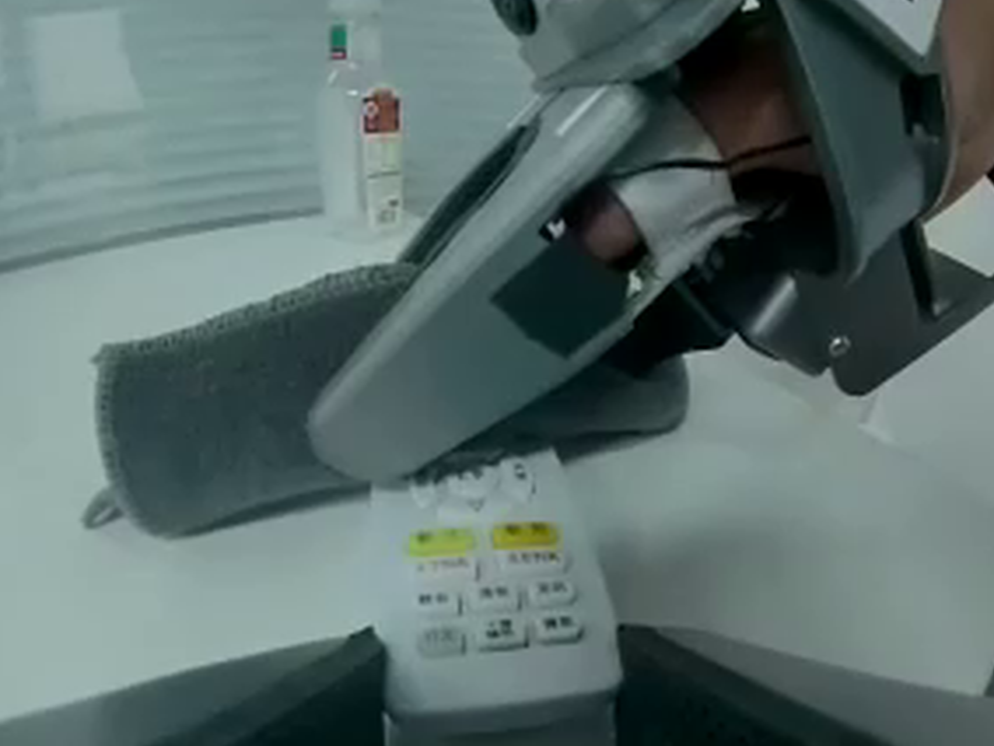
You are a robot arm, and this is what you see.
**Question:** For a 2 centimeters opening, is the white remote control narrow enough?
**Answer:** Nope.

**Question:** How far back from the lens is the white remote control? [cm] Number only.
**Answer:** 10.1

